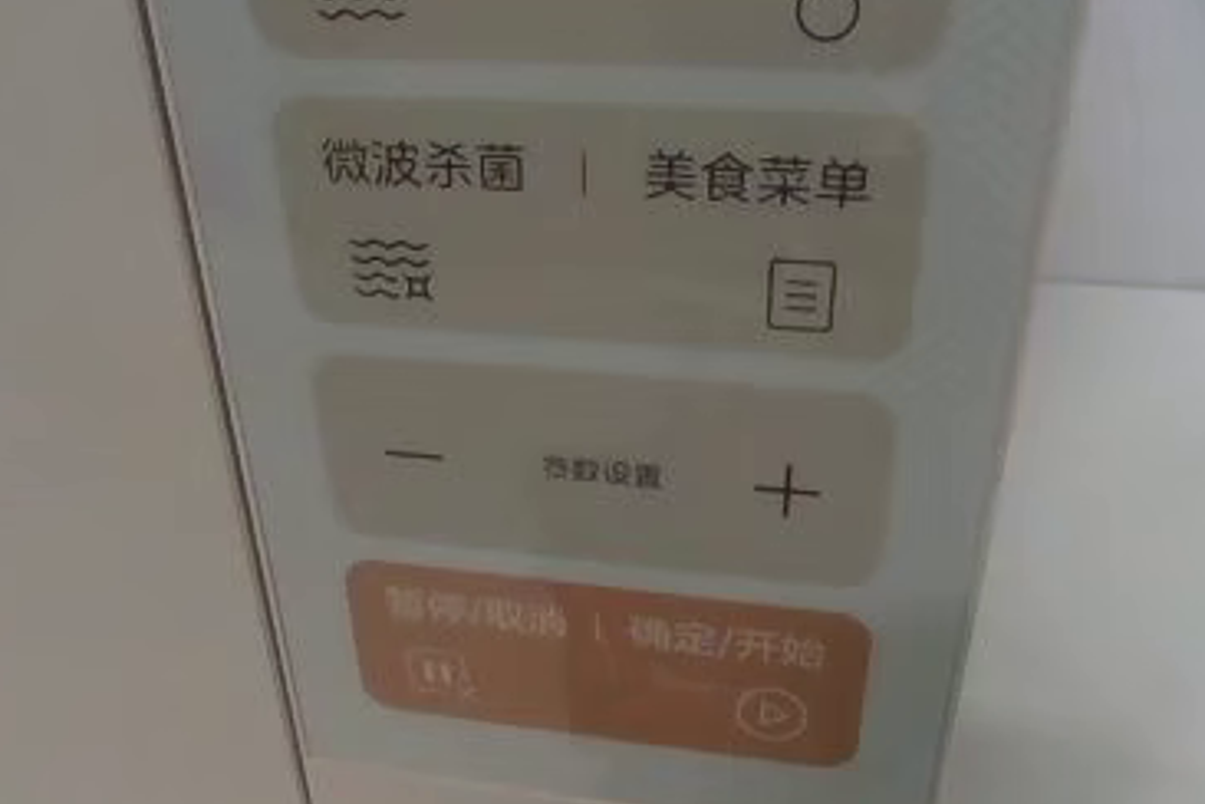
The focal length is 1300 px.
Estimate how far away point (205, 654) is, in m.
0.163
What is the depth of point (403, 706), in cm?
16.0
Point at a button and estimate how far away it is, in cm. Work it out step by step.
Position in the image: (716, 479)
Opposite edges: (325, 450), (886, 492)
Size in the image = √((886 - 325)² + (492 - 450)²) = 563 px
Actual size ≈ 5.8 cm
Distance = focal length · actual size / size in the image = 1300 · 5.8 / 563 = 13.4 cm
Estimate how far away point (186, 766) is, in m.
0.177
